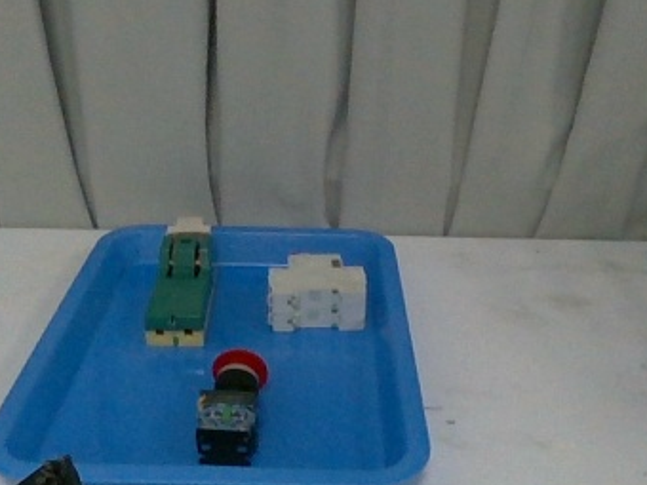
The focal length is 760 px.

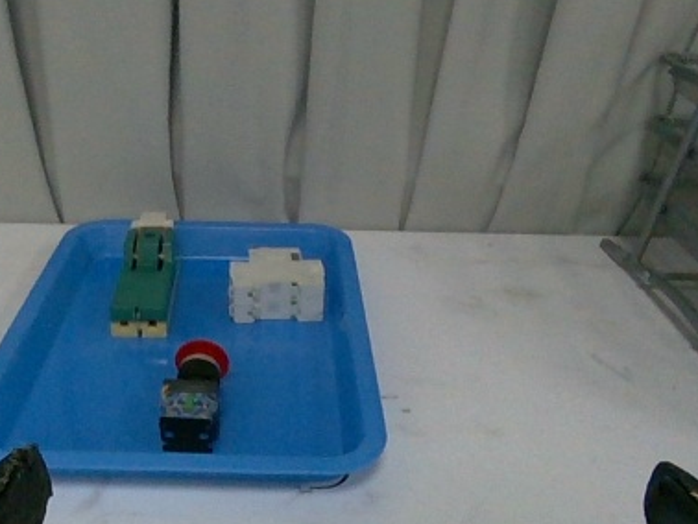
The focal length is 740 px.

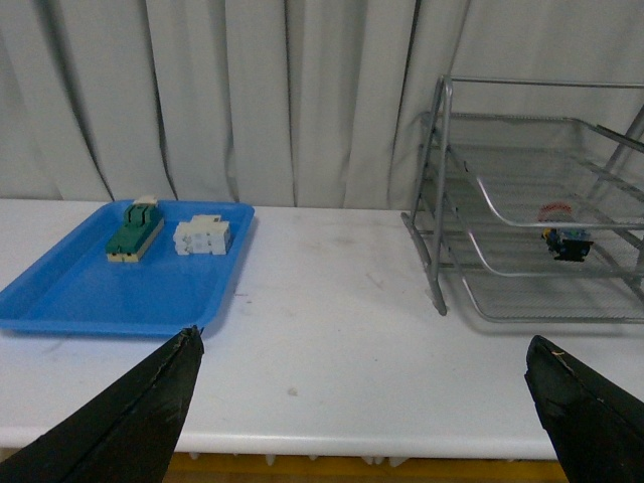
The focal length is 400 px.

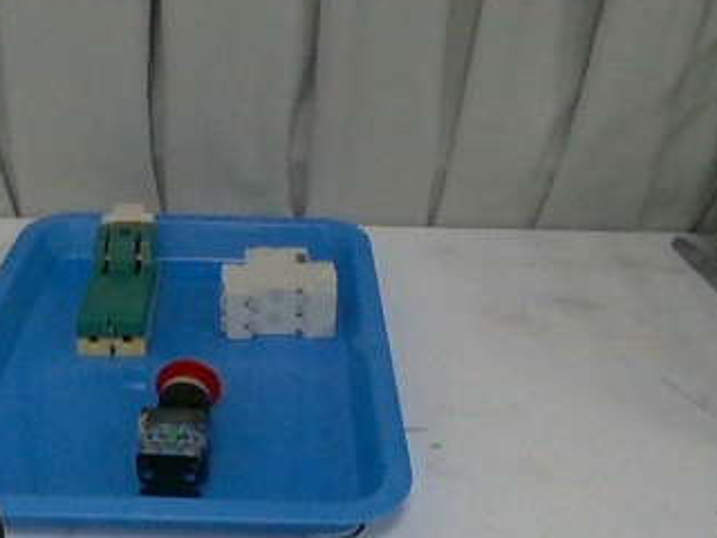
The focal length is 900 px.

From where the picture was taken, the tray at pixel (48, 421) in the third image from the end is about 47.9 cm away.
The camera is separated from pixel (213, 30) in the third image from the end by 63.8 cm.
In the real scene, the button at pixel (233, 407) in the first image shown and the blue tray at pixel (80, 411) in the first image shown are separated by 12.0 cm, point to point.
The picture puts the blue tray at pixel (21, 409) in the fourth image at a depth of 52.1 cm.
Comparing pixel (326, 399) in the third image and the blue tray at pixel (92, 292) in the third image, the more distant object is the blue tray at pixel (92, 292) in the third image.
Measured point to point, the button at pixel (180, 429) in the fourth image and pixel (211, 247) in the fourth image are 26.4 cm apart.
